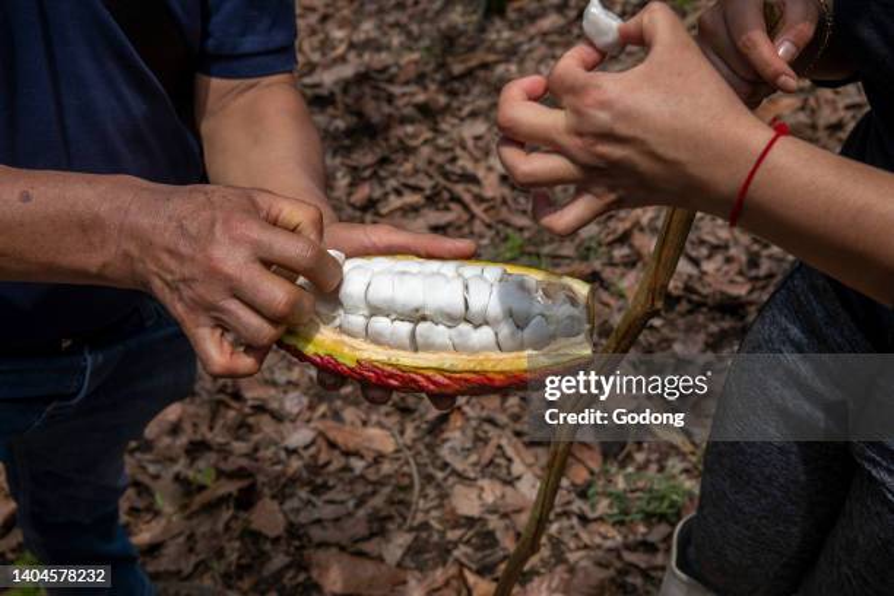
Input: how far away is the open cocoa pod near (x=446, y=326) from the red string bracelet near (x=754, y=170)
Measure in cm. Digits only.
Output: 27.3
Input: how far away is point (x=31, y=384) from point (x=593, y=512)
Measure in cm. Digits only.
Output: 53.0
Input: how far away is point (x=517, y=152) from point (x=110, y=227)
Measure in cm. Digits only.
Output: 22.3
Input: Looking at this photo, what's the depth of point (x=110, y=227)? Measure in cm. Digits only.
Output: 69.0
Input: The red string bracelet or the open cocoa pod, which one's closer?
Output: red string bracelet
